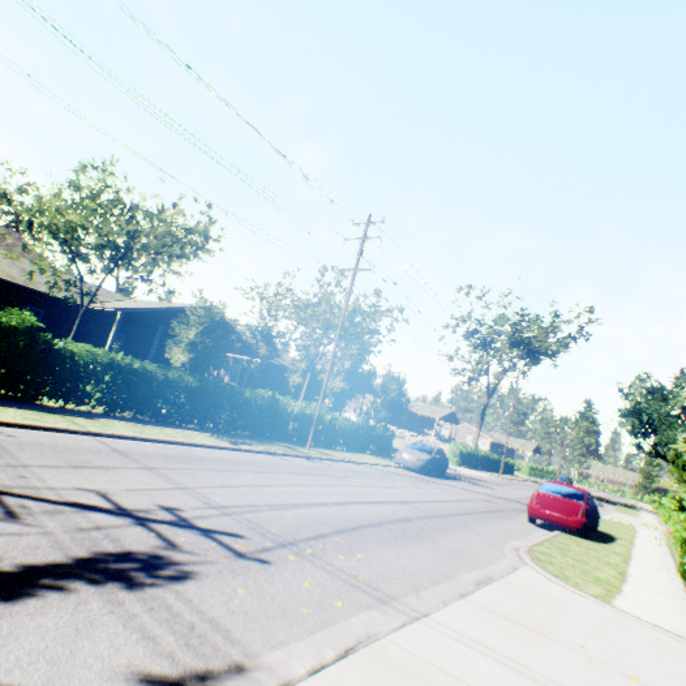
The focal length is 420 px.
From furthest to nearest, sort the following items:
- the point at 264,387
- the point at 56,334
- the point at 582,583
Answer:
1. the point at 264,387
2. the point at 56,334
3. the point at 582,583

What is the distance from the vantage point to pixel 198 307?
2225 cm

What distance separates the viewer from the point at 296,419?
21.8 meters

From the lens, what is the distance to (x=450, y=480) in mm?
23696

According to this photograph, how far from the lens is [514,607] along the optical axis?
5882 millimetres

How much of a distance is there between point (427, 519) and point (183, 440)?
7.42 meters

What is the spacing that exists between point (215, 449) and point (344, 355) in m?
23.3

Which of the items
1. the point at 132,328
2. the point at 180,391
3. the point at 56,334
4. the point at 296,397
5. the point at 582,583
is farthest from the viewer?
the point at 296,397

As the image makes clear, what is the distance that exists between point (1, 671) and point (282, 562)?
10.6ft

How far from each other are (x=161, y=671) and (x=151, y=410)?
44.5 ft

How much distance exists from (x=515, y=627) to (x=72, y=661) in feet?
15.6

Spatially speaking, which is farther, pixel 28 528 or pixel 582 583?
pixel 582 583

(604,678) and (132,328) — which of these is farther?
(132,328)

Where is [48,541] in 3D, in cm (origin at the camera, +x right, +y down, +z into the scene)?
(-303, 205, 435)

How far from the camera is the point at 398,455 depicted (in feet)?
76.3

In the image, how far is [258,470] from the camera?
11548mm

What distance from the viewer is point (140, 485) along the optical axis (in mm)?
7200

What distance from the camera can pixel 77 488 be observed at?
6251 mm

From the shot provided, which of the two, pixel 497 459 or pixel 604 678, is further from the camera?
pixel 497 459

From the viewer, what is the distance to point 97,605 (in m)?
3.47

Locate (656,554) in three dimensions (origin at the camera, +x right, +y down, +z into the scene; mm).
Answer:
(10843, 7352, 14433)

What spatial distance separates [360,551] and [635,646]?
382 centimetres

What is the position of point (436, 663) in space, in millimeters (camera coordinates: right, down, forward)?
(851, 2930, 3844)
